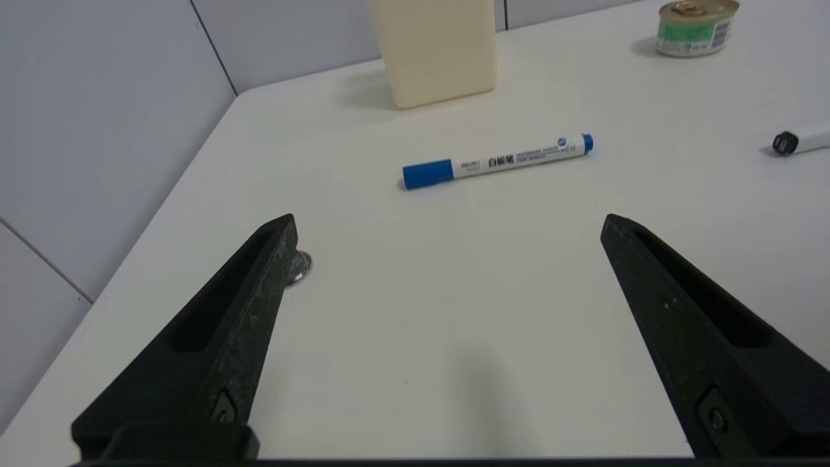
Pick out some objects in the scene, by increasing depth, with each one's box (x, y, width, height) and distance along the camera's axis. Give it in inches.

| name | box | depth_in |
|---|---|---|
| black whiteboard marker | [772, 122, 58, 34] | 10.4 |
| blue whiteboard marker | [403, 134, 191, 55] | 12.7 |
| small tin can | [656, 0, 83, 57] | 15.4 |
| beige plastic container | [372, 0, 124, 108] | 15.9 |

